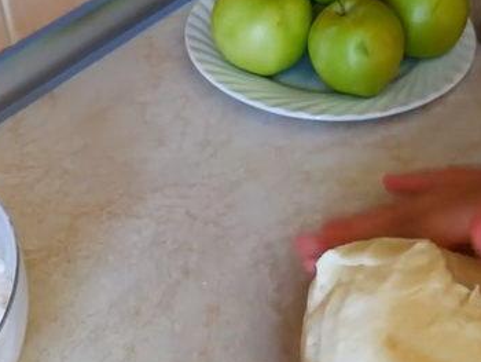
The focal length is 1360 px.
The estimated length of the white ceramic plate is 18 cm.
